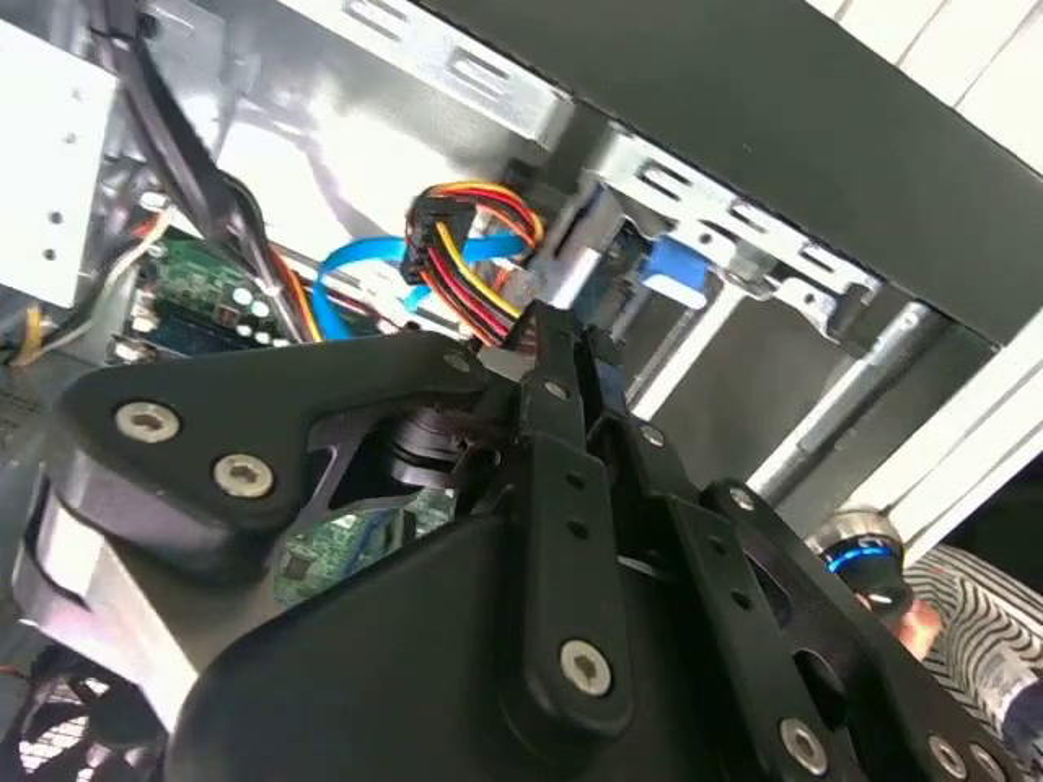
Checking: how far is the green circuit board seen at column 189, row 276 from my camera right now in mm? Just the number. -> 309
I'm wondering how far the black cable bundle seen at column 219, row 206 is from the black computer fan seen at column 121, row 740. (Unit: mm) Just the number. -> 288
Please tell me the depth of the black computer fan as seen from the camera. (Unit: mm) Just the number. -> 323
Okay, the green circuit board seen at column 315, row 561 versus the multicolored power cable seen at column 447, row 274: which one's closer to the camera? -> multicolored power cable
